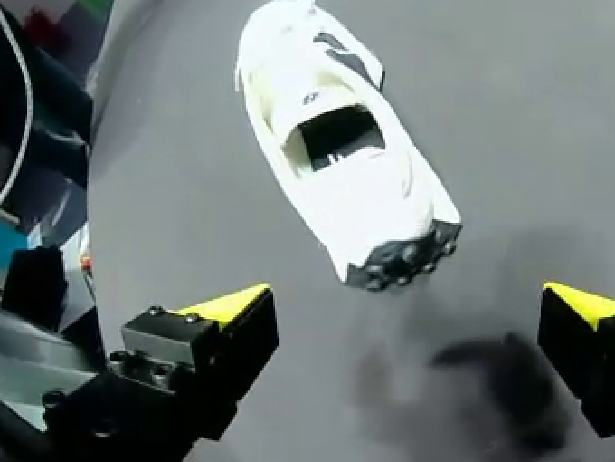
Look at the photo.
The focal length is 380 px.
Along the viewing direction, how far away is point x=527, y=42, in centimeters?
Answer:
around 25.4 centimeters
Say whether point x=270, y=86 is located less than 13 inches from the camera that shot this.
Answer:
yes
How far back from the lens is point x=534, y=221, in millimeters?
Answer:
around 222 millimeters
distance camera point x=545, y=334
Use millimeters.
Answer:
around 100 millimeters
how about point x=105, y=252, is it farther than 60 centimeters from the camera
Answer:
no
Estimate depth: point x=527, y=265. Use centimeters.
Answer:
around 21.7 centimeters
